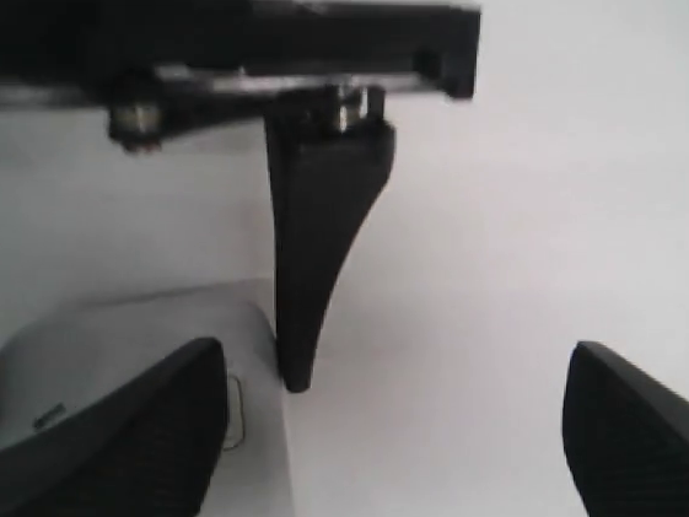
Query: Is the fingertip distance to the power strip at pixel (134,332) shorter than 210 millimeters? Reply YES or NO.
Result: YES
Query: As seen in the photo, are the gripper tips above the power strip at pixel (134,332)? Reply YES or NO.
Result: NO
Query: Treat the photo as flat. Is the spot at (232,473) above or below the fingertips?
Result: below
